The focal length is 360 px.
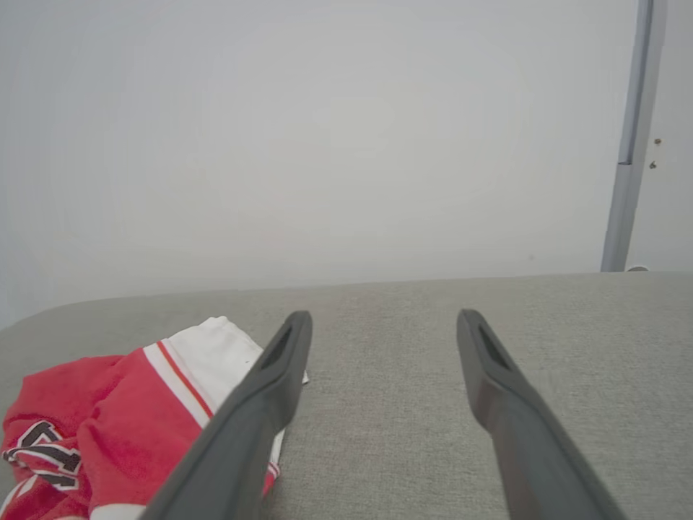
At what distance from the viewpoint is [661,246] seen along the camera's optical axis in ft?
1.916

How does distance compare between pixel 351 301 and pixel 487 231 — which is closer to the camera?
pixel 351 301

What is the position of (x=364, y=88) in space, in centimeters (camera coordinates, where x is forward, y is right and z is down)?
(53.9, 2.7, -25.9)

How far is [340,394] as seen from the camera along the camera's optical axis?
296 millimetres

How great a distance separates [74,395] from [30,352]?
30.3cm

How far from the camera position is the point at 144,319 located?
50.0 cm

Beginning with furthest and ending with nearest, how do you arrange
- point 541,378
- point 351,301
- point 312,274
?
1. point 312,274
2. point 351,301
3. point 541,378

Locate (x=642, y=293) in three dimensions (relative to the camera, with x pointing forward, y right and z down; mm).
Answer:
(359, 320, 37)

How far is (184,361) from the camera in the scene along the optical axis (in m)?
0.278

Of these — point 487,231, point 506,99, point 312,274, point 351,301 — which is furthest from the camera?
point 312,274

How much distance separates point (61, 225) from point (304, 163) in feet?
1.743

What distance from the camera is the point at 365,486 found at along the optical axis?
0.227m

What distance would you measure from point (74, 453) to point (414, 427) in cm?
21.6

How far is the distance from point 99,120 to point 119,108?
1.89 inches

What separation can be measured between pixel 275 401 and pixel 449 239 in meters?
0.562

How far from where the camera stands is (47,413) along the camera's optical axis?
0.261 metres

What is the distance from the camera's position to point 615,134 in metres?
0.493

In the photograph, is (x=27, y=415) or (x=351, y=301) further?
(x=351, y=301)

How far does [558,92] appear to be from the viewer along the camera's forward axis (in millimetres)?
488

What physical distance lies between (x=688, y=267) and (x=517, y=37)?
20.08 inches

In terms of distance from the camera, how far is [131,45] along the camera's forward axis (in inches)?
22.71

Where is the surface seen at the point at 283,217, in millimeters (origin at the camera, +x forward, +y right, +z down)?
(651, -112, -76)

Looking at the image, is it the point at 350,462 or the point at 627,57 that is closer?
the point at 350,462
